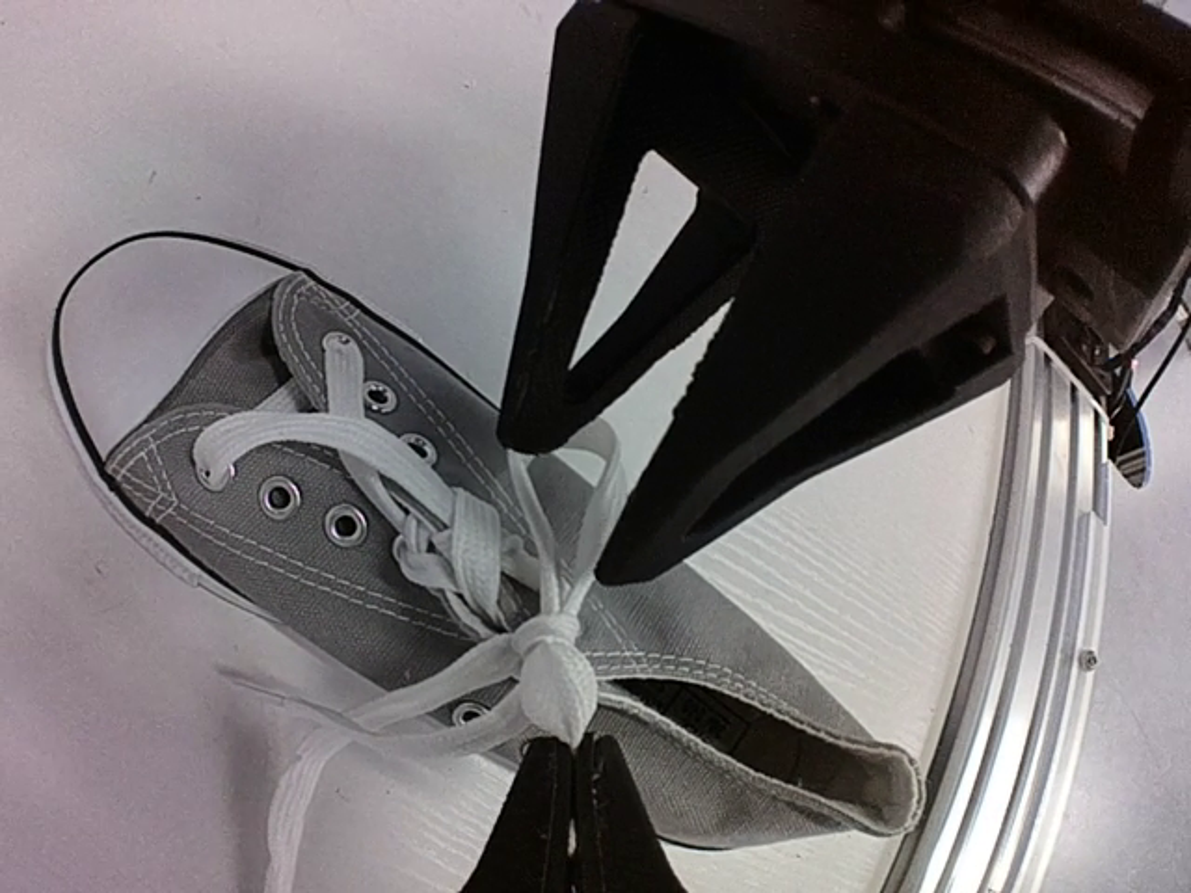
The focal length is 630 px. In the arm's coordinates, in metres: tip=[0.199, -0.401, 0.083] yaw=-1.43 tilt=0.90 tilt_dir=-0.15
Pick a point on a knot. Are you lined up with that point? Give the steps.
Knot: at (561, 696)
Spot straight below the gripper: (485, 727)
Error right in the picture ≈ -0.003 m
Error up in the picture ≈ 0.010 m
Picture right, in the arm's axes = (cos(yaw), sin(yaw)) = (cos(-1.43), sin(-1.43)) = (0.140, -0.990)
Picture up, in the arm's axes = (-sin(yaw), cos(yaw)) = (0.990, 0.140)
Move = error right · picture right + error up · picture up = -0.003 · (0.140, -0.990) + 0.010 · (0.990, 0.140) = (0.009, 0.004) m
Goal = tip + move = (0.199, -0.401) + (0.009, 0.004) = (0.208, -0.397) m
Length of the move = √(0.009² + 0.004²) = 0.010 m
Lined up (within 0.02 m)? 0.010 < 0.02, so yes
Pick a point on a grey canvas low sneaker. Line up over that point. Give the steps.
Grey canvas low sneaker: at (267, 479)
Spot straight below the gripper: (485, 727)
Error right in the picture ≈ -0.059 m
Error up in the picture ≈ 0.052 m
Picture right, in the arm's axes = (cos(yaw), sin(yaw)) = (cos(-1.43), sin(-1.43)) = (0.140, -0.990)
Picture up, in the arm's axes = (-sin(yaw), cos(yaw)) = (0.990, 0.140)
Move = error right · picture right + error up · picture up = -0.059 · (0.140, -0.990) + 0.052 · (0.990, 0.140) = (0.043, 0.066) m
Goal = tip + move = (0.199, -0.401) + (0.043, 0.066) = (0.242, -0.335) m
Length of the move = √(0.043² + 0.066²) = 0.079 m
Already lined up (within 0.02 m)? 0.079 ≥ 0.02, so no
